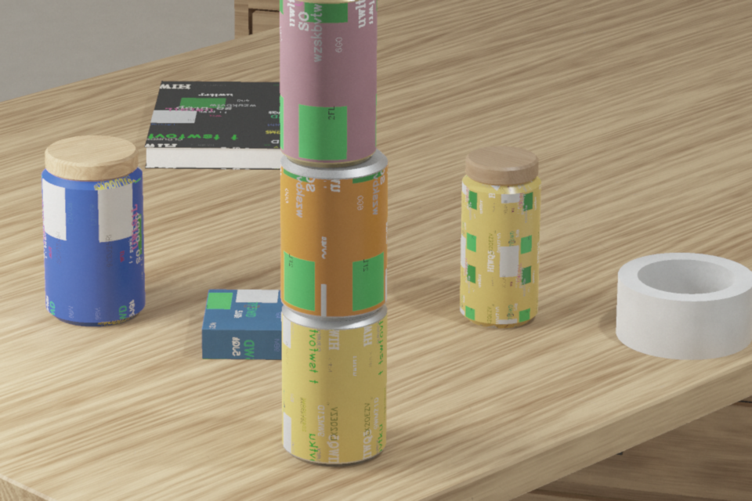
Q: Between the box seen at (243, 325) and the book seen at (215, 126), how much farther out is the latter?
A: 0.47 m
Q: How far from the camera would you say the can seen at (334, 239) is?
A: 2.18 m
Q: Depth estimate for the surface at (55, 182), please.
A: 2.45 m
